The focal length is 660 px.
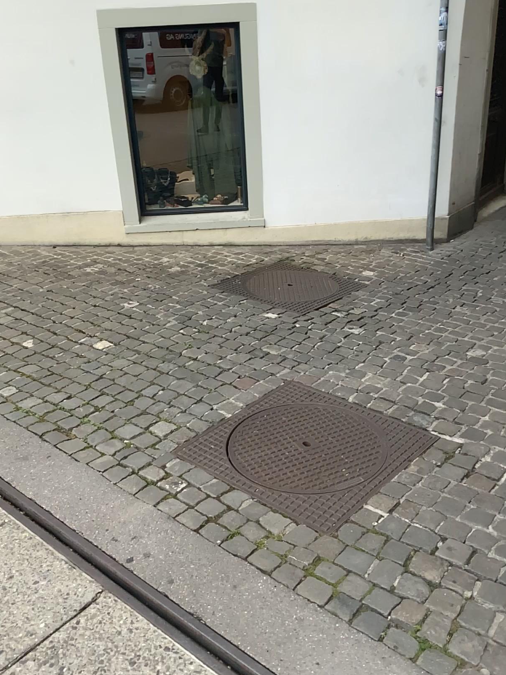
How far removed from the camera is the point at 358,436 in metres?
2.81

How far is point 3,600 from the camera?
6.68 ft

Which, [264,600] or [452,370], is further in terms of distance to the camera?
[452,370]

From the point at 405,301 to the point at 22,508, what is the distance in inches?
110

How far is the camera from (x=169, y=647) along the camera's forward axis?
1.84 meters

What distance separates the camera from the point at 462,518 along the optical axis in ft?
7.48

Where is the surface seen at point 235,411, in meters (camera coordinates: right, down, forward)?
(-0.08, 0.34, 3.03)

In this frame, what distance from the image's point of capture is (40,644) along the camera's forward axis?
188 centimetres

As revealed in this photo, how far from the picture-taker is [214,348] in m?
3.66

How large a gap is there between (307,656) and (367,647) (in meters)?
0.17

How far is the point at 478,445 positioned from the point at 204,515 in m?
1.16

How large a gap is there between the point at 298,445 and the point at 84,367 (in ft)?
4.30

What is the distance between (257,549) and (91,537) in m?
0.57

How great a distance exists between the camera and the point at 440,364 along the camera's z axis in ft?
11.3

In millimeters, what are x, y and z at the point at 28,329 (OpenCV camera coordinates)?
(-1323, -45, 3926)

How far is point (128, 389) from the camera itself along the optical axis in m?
3.24

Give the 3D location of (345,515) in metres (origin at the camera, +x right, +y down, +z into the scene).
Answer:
(0.33, 0.63, 2.34)

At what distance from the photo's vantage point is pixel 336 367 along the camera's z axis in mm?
3433

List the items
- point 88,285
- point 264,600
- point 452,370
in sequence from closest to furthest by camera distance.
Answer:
1. point 264,600
2. point 452,370
3. point 88,285

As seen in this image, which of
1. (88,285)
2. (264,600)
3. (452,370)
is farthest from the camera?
(88,285)

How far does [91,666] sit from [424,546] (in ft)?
3.55

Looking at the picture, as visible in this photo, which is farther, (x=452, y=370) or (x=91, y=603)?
(x=452, y=370)
